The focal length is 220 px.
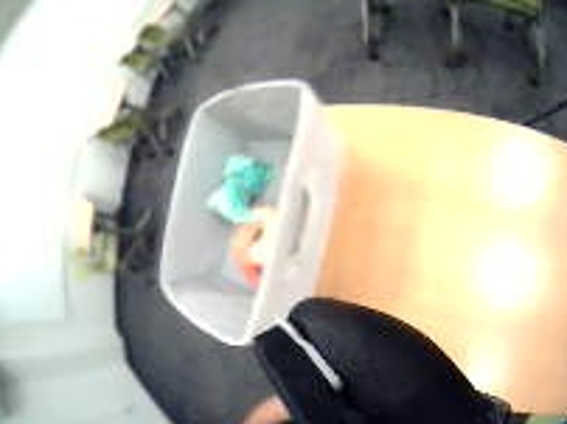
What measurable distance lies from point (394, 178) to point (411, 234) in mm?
92

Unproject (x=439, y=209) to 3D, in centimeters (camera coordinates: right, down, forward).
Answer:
(23.9, -0.4, 29.5)

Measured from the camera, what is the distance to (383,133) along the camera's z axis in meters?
0.346

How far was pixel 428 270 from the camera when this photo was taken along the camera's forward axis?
290mm

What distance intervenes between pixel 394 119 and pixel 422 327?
0.340 metres

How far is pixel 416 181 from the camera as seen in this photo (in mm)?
314

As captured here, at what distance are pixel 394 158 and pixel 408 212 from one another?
0.294 feet

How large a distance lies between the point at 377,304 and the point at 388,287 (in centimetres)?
3.2

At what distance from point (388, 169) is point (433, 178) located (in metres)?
0.074

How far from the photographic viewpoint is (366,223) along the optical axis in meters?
0.342

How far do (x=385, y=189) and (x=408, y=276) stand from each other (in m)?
0.140

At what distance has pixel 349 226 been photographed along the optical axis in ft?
1.158

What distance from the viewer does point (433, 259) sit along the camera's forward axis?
289mm

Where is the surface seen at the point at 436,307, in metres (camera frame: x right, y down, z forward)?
(0.233, 0.143, 0.274)

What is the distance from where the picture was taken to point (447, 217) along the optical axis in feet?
0.942

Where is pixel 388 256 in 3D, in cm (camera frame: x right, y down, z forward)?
(16.5, 7.0, 32.0)

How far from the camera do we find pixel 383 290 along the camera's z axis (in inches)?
12.43

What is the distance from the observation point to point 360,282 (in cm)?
33.3
